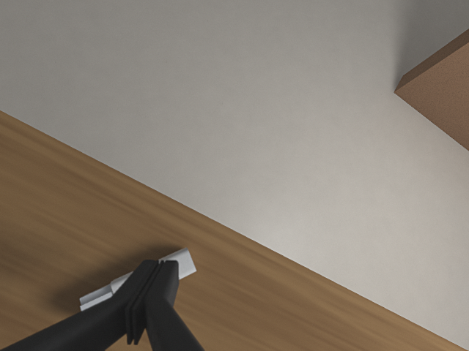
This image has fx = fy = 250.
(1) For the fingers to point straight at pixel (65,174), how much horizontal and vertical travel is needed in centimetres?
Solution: left 6.3 centimetres, up 4.0 centimetres
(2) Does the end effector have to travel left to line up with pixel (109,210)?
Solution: yes
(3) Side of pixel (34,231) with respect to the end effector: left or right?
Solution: left
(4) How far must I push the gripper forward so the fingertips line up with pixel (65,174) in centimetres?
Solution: 3.7 centimetres
